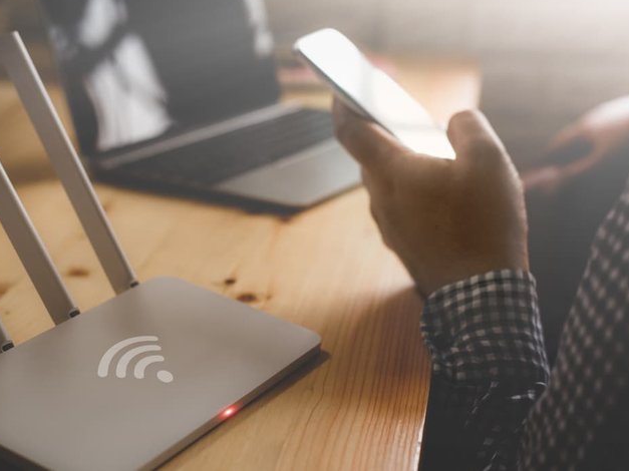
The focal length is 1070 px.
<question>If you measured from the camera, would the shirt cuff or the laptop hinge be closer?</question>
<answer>It looks like the shirt cuff is nearer.</answer>
